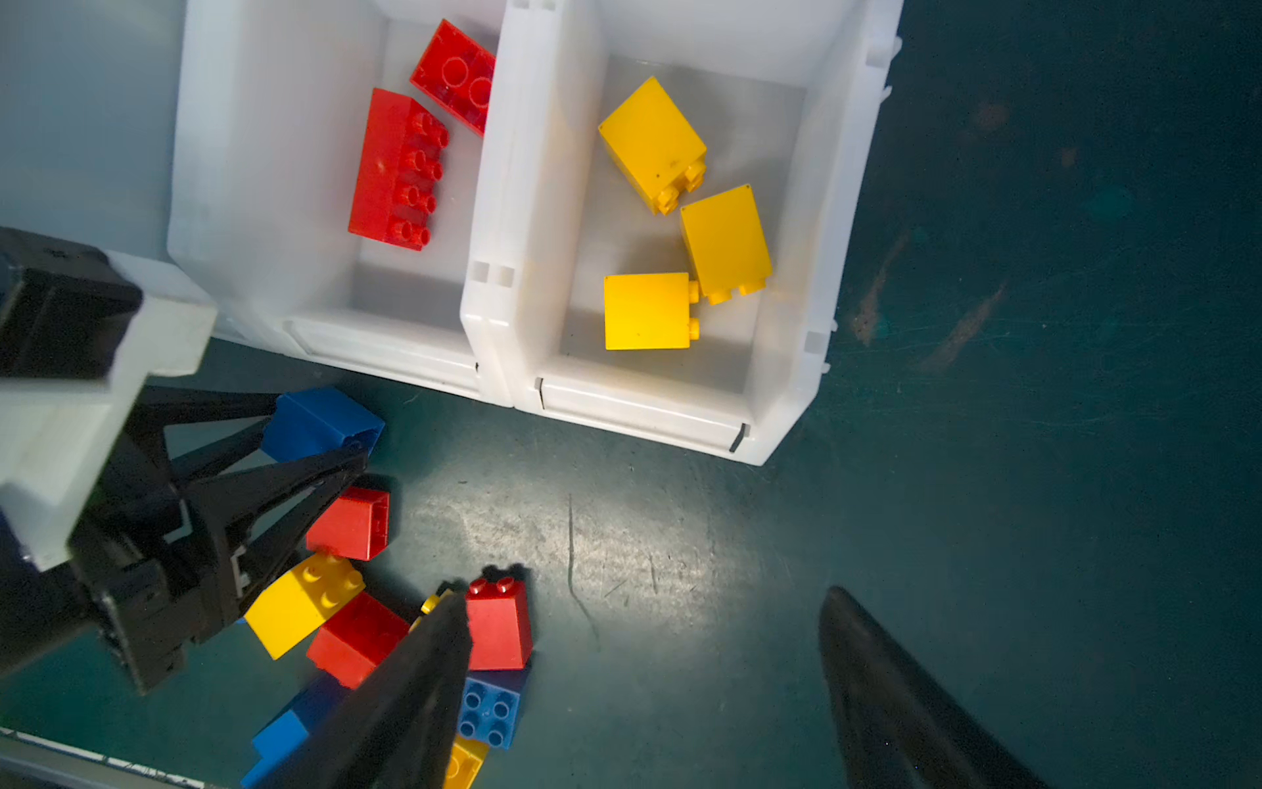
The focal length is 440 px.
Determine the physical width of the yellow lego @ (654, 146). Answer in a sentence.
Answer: Width-wise, the yellow lego @ (654, 146) comes in at 34 millimeters.
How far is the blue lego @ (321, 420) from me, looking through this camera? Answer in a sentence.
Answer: Seen from the camera, the blue lego @ (321, 420) lies at a depth of 227 millimeters.
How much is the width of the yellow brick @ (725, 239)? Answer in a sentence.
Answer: The estimated width of the yellow brick @ (725, 239) is 33 millimeters.
